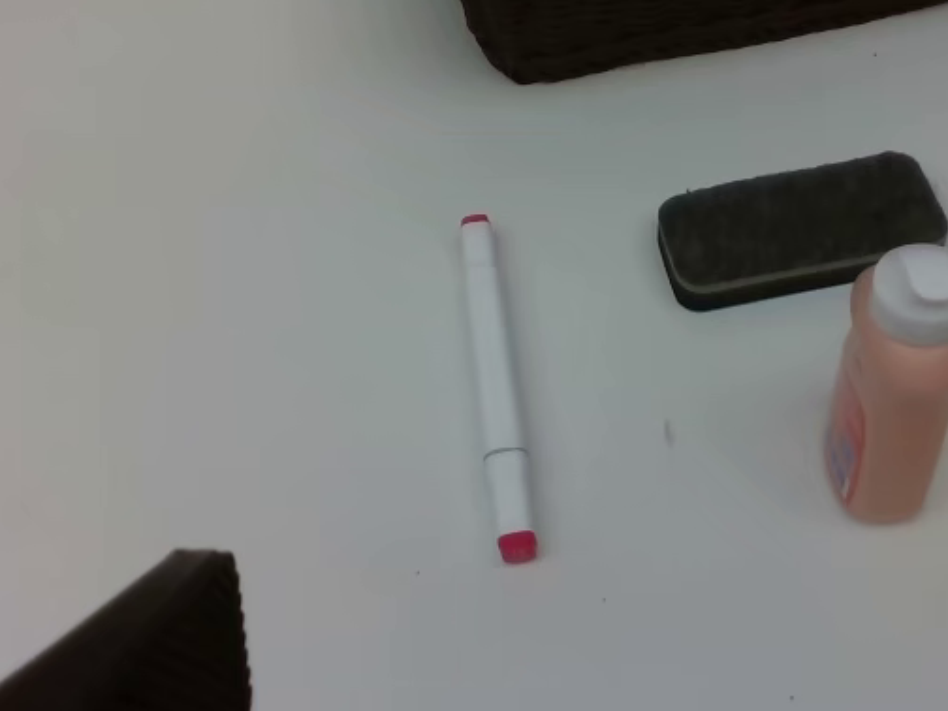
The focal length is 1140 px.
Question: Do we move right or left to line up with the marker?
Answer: left

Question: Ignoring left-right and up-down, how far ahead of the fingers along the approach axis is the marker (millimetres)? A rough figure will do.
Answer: 268 millimeters

